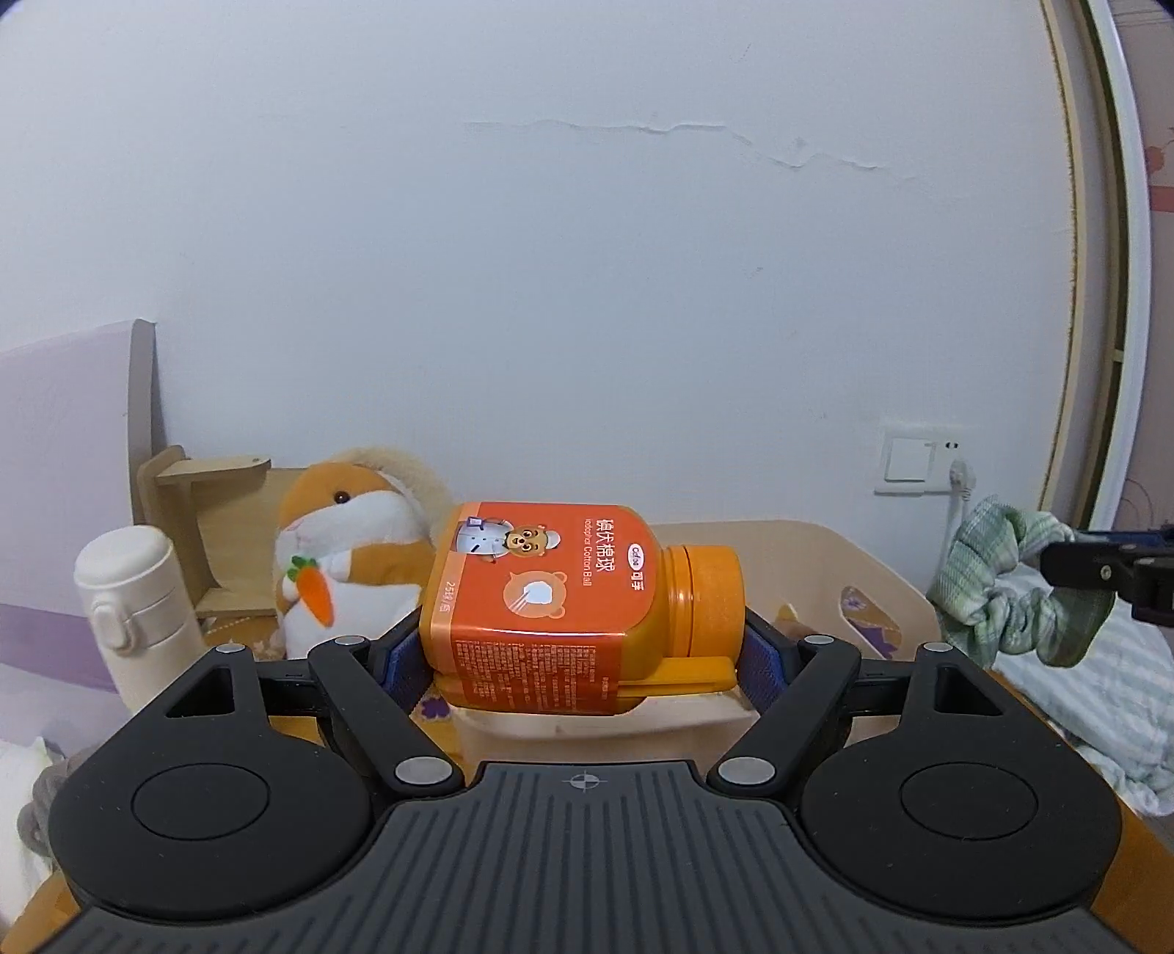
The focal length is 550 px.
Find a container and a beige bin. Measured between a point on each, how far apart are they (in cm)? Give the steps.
Container: pixel (552, 607), depth ≈ 11.8 cm
Beige bin: pixel (800, 568), depth ≈ 42.9 cm
Offset across the image ≈ 19.2 cm
Depth offset = 42.9 - 11.8 = 31.1 cm
Distance = √(offset across the image² + depth offset²) = √(19.2² + 31.1²) = 36.5 cm
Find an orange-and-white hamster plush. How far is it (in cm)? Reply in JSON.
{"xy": [352, 555], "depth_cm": 34.2}
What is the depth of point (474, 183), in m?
0.426
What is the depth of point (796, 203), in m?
0.469
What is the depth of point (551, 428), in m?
0.509
